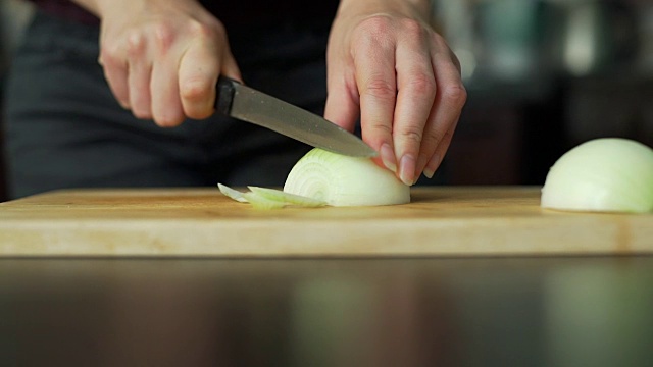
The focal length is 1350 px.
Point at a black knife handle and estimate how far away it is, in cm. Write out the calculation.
Location: (224, 94)
Edge pixels: (222, 113), (227, 76)
Size in the image = √((227 - 222)² + (113 - 76)²) = 37 px
Real size ≈ 2.3 cm
Depth = focal length × real size / size in the image = 1350 × 2.3 / 37 = 83.9 cm
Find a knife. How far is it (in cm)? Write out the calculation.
Location: (285, 118)
Edge pixels: (217, 92), (374, 155)
Size in the image = √((374 - 217)² + (155 - 92)²) = 169 px
Real size ≈ 10.5 cm
Depth = focal length × real size / size in the image = 1350 × 10.5 / 169 = 83.9 cm
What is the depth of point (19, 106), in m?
0.98
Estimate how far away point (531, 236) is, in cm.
71.5
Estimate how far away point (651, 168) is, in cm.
77.1
